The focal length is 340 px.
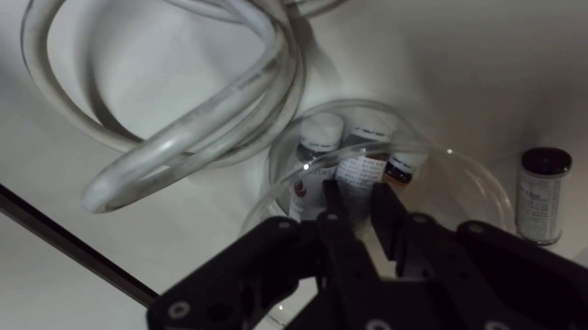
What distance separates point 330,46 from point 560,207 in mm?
168

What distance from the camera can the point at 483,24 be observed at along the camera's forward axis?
16.6 cm

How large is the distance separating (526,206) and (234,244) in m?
0.192

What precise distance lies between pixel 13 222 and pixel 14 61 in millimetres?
112

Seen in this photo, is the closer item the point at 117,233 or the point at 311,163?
the point at 311,163

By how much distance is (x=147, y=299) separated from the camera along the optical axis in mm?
266

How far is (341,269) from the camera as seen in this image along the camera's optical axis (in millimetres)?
91

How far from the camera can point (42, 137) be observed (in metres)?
0.186

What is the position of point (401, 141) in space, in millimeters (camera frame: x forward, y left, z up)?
(192, -60, 14)

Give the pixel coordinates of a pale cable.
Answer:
(161, 156)

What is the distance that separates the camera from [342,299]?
7.8 centimetres

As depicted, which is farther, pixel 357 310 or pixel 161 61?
pixel 161 61

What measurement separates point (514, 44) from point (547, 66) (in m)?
0.025

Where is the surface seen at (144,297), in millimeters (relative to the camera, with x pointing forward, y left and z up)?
(264, 118, -102)

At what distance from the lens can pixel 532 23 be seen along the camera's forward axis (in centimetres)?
16.7

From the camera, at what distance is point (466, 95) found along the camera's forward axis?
185mm

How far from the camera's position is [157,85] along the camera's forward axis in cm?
17.3

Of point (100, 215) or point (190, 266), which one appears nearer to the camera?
point (100, 215)
